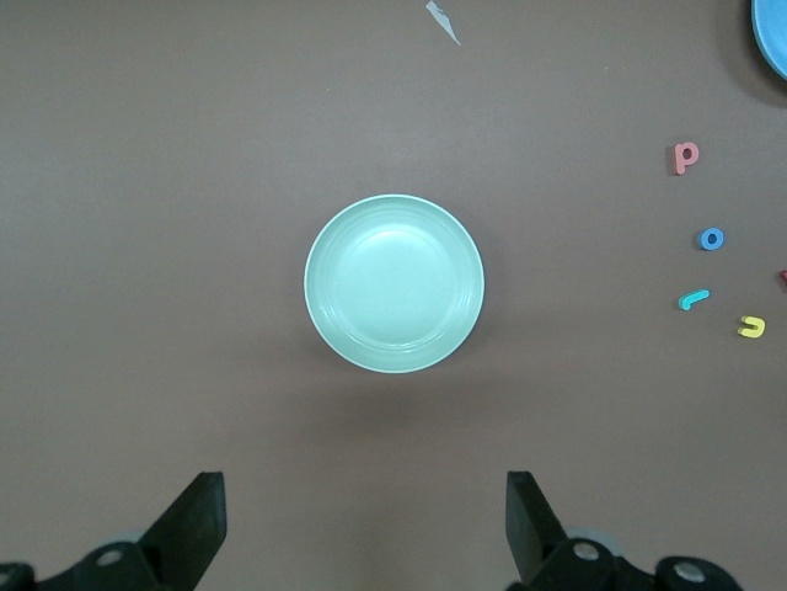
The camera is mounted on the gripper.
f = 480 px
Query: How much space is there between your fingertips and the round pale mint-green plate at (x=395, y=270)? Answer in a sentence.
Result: The separation between the fingertips and the round pale mint-green plate at (x=395, y=270) measures 387 millimetres.
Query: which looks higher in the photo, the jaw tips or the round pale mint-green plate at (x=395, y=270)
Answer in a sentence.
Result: In the photo, the round pale mint-green plate at (x=395, y=270) appears higher than the jaw tips.
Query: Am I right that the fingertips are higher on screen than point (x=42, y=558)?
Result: Yes.
